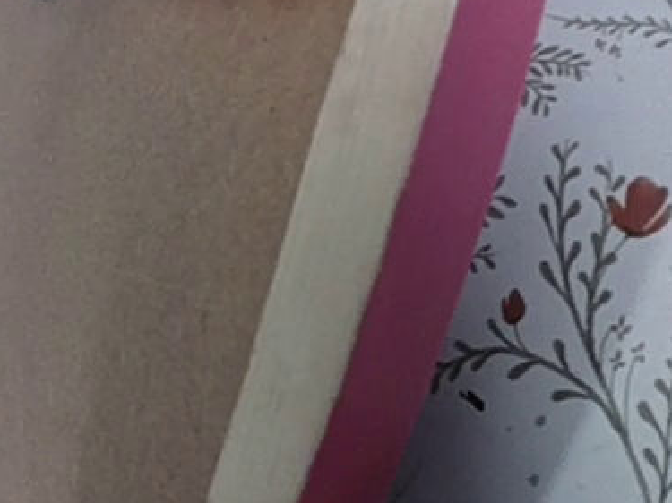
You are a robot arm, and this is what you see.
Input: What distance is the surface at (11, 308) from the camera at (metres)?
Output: 0.142
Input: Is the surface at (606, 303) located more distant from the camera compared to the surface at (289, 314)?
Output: Yes
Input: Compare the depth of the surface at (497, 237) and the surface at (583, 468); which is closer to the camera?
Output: surface at (583, 468)
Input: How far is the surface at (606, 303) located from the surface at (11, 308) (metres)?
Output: 0.139
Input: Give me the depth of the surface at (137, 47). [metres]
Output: 0.114
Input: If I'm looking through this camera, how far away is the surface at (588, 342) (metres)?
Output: 0.109
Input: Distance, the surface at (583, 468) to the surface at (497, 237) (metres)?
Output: 0.050
